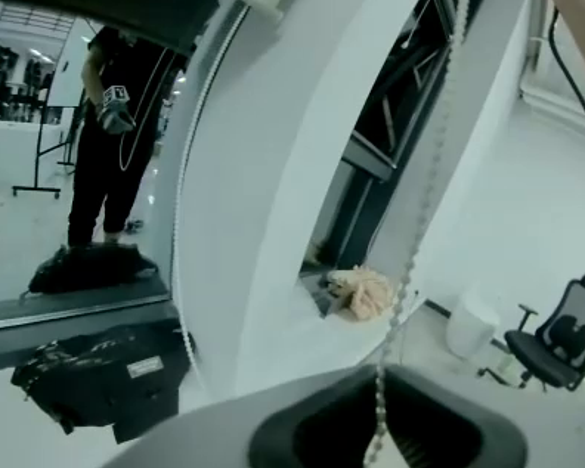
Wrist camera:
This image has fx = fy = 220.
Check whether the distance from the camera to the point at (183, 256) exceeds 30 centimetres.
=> yep
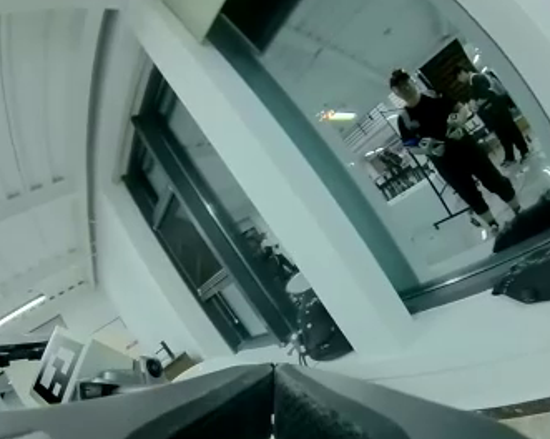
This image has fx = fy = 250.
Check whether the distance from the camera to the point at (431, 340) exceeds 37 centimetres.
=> yep
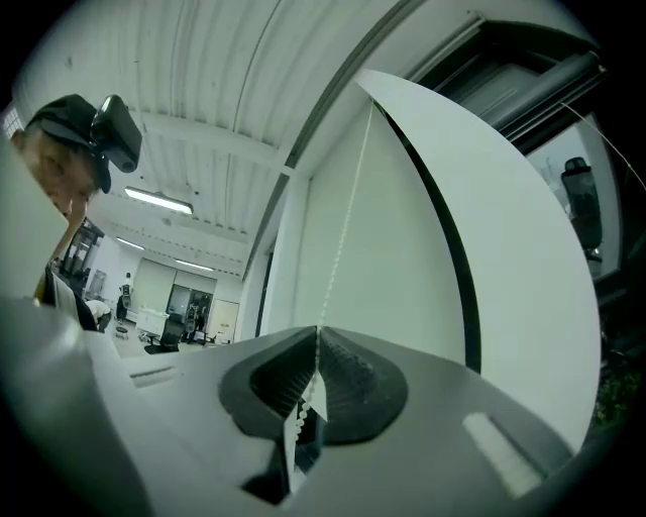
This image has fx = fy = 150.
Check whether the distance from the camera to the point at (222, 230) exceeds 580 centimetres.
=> nope
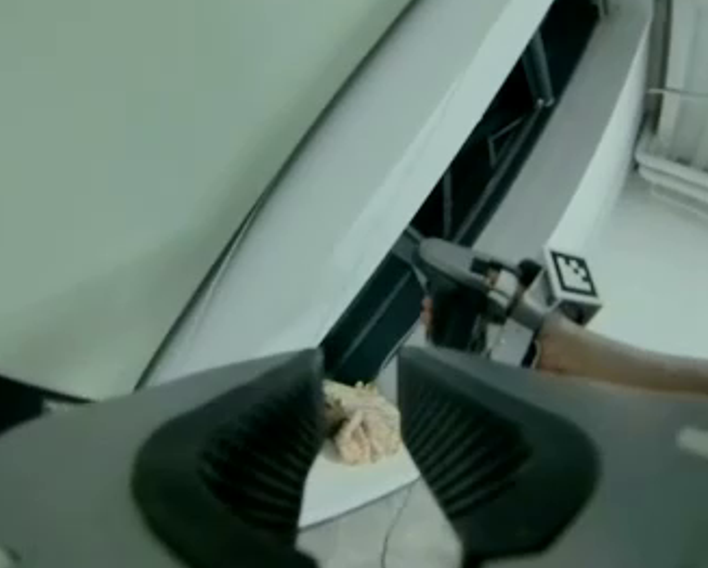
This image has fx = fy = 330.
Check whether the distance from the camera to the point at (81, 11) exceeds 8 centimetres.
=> yep
